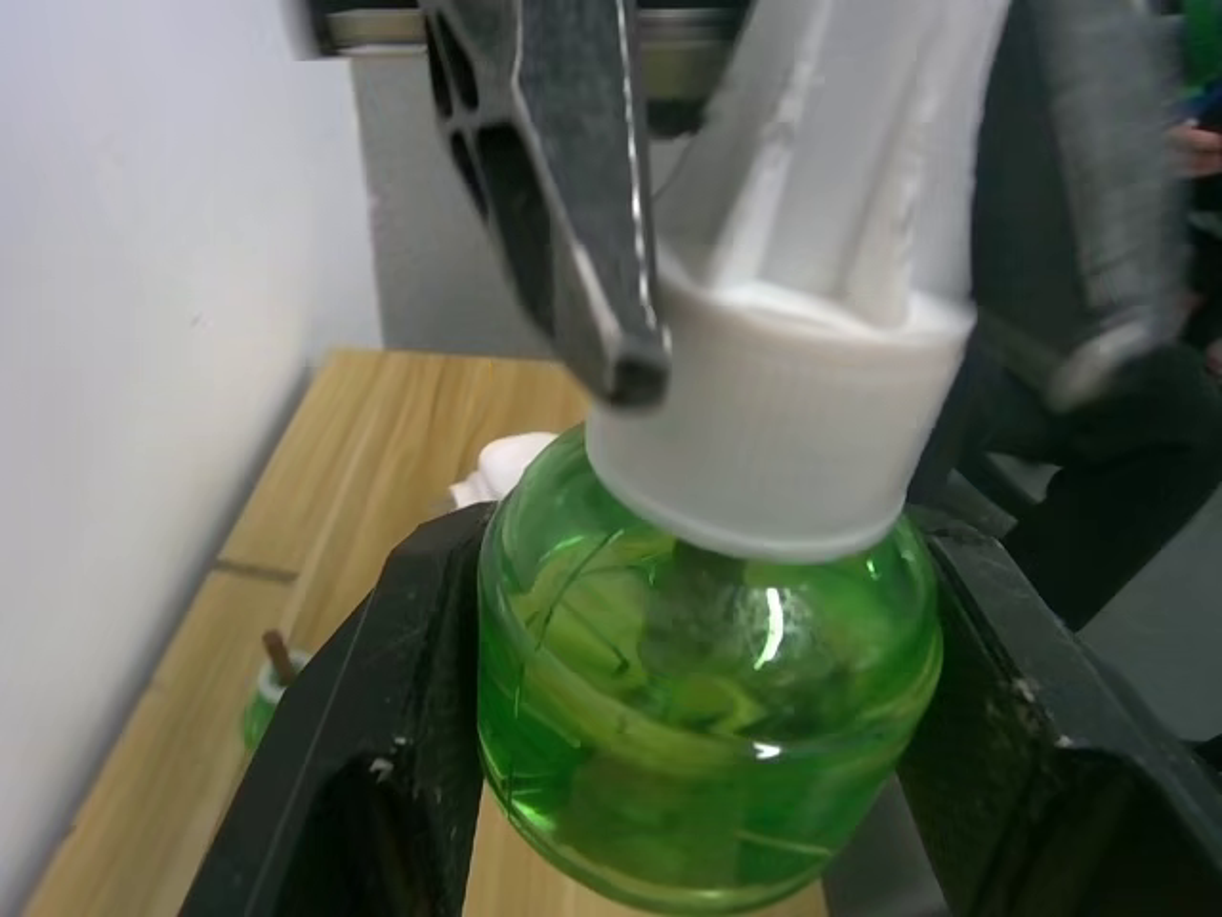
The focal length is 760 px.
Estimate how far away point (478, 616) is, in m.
0.074
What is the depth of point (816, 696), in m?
0.062
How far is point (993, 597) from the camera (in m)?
0.068
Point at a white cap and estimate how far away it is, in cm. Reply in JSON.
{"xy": [816, 362], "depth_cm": 5.1}
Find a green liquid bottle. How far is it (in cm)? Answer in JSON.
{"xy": [787, 702], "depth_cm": 6.2}
